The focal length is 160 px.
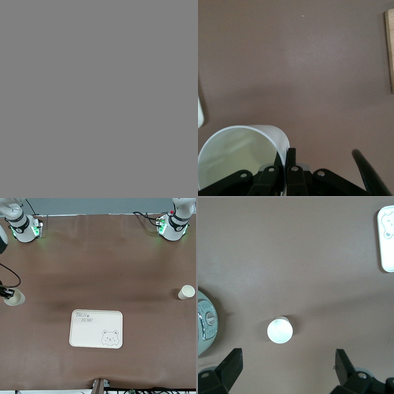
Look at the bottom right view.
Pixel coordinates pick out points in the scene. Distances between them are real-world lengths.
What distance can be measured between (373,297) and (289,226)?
0.387 meters

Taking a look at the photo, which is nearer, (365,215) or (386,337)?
(365,215)

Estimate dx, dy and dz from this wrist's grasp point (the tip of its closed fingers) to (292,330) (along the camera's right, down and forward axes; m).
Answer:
(-0.004, 0.041, 0.316)

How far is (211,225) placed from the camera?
0.521 meters

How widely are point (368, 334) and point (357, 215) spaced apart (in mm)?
425

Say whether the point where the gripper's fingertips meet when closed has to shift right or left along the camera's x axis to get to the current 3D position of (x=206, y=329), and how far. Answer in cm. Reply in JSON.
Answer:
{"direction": "left", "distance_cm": 24.7}

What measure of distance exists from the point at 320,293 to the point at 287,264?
0.508 feet

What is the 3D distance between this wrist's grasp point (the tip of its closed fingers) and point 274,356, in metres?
0.445

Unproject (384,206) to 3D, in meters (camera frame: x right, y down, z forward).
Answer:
(0.305, -0.308, 0.537)

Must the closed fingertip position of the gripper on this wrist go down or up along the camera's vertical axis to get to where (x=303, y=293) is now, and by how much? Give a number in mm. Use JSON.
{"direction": "up", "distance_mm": 72}

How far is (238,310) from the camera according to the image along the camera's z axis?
55.3 cm

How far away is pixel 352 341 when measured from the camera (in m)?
0.580

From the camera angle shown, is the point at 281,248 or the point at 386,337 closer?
the point at 281,248

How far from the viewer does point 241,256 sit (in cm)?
53.4

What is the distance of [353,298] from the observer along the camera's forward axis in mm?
564

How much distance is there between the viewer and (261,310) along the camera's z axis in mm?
556

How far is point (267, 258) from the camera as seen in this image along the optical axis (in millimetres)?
538

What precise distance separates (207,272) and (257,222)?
0.237 meters

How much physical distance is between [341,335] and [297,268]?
0.962ft

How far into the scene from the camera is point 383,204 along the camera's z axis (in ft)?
1.758

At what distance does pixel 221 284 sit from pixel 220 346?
222 mm

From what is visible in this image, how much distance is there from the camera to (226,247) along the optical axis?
529 mm

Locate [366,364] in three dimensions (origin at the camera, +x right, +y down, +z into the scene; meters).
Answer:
(0.270, 0.261, 0.591)

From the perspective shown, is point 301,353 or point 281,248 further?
point 301,353

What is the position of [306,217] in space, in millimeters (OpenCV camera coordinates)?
(36, -263, 530)
